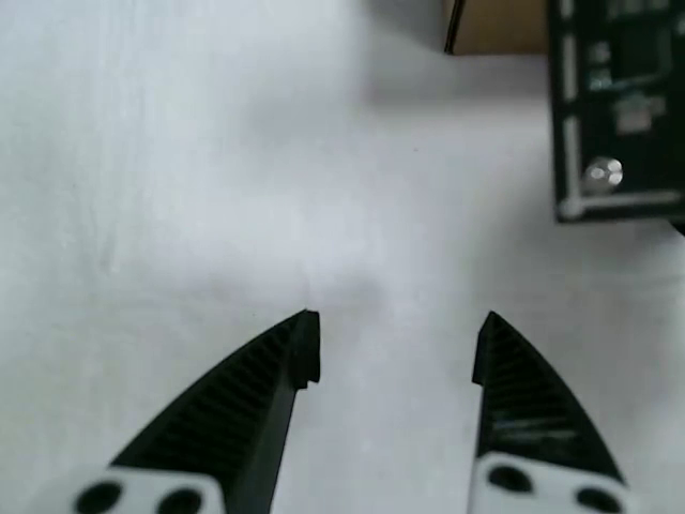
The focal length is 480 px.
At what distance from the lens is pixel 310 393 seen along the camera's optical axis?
16.5cm

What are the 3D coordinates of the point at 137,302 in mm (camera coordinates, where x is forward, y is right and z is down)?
(175, -74, 16)

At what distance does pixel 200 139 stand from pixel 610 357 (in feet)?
0.542

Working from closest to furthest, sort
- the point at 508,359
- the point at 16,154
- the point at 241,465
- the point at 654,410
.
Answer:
the point at 241,465
the point at 508,359
the point at 654,410
the point at 16,154

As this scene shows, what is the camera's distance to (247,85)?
18.9 centimetres

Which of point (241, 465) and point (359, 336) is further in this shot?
point (359, 336)

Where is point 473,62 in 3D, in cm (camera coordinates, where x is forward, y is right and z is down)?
(18.4, 5.0, -7.4)

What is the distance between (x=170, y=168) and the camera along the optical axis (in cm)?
18.4

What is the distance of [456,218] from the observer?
17.4 cm

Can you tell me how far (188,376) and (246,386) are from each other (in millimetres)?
75

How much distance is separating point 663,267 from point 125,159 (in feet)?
0.650

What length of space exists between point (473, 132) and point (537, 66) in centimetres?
3.5

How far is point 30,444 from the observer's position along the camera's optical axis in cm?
16.7

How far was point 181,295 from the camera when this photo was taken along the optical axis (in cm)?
17.4

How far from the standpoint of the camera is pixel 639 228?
0.169 metres

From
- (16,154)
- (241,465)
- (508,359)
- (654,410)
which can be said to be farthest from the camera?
(16,154)

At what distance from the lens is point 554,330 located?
0.164m

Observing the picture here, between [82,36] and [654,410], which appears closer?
[654,410]

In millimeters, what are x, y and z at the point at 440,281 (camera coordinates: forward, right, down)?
(170, 34, 8)

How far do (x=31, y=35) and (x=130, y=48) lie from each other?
1.76 inches

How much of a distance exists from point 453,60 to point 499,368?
0.414 ft

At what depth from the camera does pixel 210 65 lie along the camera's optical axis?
19.2 centimetres

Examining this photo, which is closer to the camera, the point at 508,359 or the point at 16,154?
the point at 508,359
